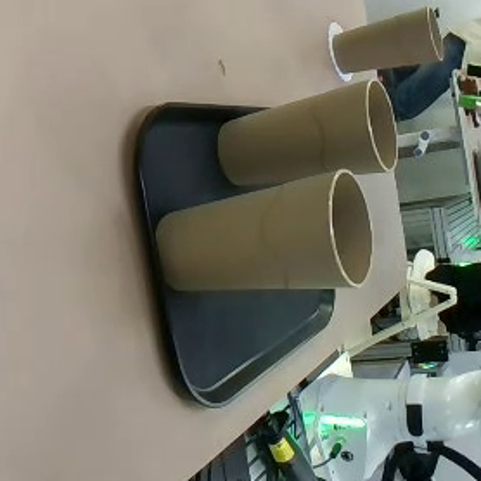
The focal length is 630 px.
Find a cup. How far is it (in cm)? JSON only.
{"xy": [333, 130], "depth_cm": 51.9}
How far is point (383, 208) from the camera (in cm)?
107.7
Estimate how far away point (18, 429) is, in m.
0.328
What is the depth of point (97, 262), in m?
0.412
